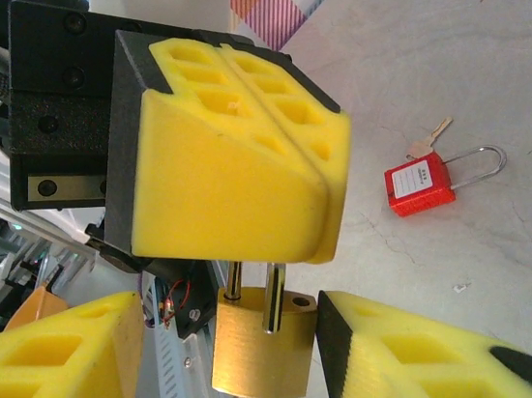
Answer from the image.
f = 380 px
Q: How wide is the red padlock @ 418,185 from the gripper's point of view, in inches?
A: I'd say 1.4 in.
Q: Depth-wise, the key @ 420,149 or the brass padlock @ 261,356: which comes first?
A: The closer one is the brass padlock.
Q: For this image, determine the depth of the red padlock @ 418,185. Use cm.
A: I'd say 30.0 cm.
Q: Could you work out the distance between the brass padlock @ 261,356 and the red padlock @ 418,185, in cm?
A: Approximately 25.9 cm.
